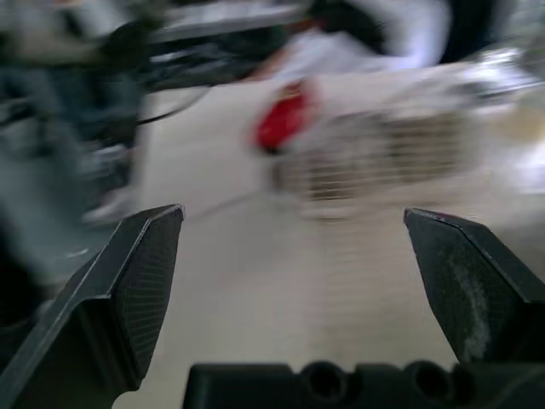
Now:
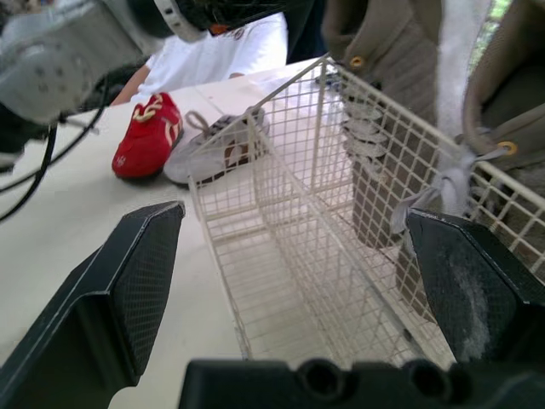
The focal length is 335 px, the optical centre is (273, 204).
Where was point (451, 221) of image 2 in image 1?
on the gripper
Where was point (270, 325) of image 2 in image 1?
[373, 301]
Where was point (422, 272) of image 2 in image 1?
on the gripper
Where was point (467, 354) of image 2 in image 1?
on the gripper
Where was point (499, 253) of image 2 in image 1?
on the gripper
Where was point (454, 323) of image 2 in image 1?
on the gripper
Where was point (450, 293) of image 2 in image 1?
on the gripper
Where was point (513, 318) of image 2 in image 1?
on the gripper
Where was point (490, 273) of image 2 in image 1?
on the gripper
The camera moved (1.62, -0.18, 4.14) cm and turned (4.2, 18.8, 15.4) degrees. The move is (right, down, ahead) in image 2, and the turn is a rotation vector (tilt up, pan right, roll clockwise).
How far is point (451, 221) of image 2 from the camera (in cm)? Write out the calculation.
Match in image 1: it moves with the camera, so can't triangulate
Depth by eye ~ 8.0 cm
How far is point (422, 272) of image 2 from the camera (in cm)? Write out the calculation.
Match in image 1: it moves with the camera, so can't triangulate
Depth by eye ~ 9.2 cm
